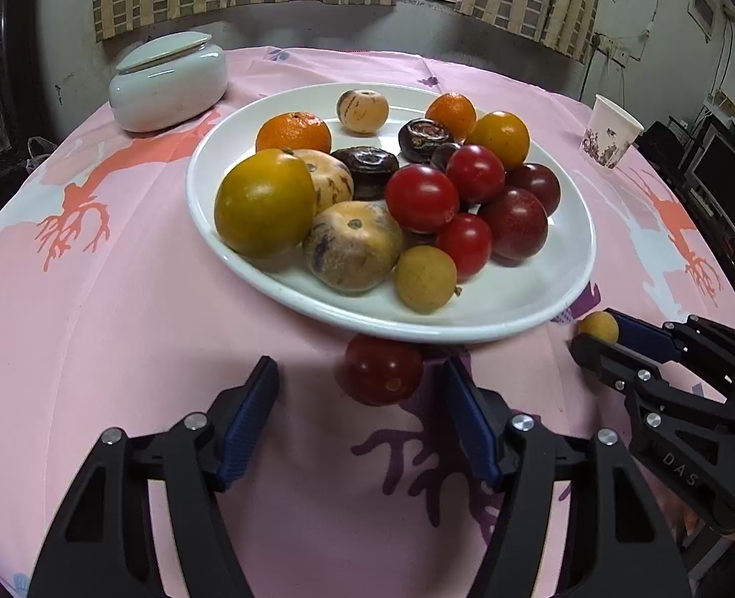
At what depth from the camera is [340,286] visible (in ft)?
0.40

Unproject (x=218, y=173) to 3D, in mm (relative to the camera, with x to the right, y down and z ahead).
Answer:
(-87, -72, 154)

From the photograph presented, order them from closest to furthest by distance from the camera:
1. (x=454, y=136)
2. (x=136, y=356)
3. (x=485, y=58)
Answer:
(x=136, y=356) < (x=454, y=136) < (x=485, y=58)

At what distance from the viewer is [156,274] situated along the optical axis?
0.14 metres

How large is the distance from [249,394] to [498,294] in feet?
0.40

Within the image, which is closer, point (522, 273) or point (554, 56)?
point (522, 273)

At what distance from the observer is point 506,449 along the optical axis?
7.0 centimetres

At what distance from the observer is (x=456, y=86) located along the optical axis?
1.068ft

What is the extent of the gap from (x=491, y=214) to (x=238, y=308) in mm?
128

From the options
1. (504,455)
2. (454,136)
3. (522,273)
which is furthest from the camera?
(454,136)

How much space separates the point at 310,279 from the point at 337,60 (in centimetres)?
38.2

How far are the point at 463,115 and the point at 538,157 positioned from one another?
0.229 ft

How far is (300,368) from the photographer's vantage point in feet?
0.40

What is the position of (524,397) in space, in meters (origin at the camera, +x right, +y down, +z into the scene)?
(0.073, 0.046, 0.125)

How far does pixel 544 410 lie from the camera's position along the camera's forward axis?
0.400 feet

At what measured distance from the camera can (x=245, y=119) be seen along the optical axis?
7.19 inches

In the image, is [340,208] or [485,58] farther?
[485,58]

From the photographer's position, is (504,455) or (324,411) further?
(324,411)

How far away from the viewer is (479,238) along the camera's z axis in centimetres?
13.0

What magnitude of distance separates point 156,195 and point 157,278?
0.07m

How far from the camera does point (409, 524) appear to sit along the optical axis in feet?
0.31

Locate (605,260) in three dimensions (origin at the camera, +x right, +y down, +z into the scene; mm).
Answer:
(184, -27, 186)

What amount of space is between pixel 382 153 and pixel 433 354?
0.376 ft
